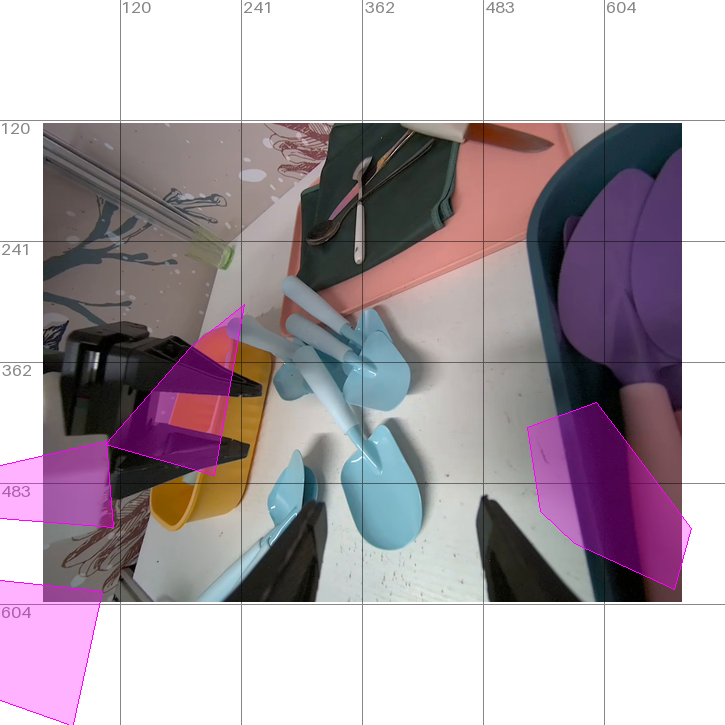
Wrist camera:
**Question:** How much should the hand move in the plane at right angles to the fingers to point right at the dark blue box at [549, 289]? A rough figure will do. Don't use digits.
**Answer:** eight centimetres to the right, then six centimetres up

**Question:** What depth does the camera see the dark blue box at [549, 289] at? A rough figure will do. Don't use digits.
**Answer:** fourteen centimetres

